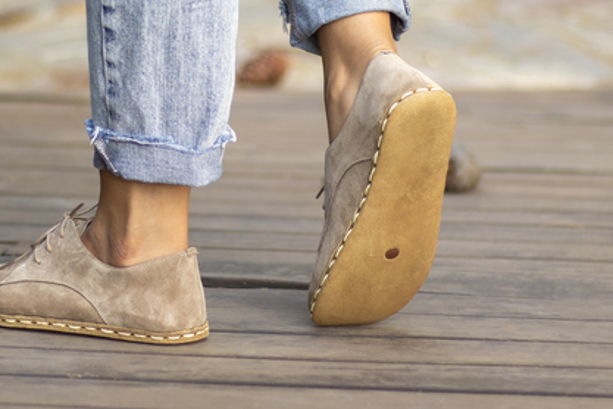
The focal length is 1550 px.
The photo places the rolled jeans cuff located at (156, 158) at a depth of 1.5 meters.
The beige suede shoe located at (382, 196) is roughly 0.1 meters across.
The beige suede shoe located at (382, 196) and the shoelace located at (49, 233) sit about 0.3 meters from each other.
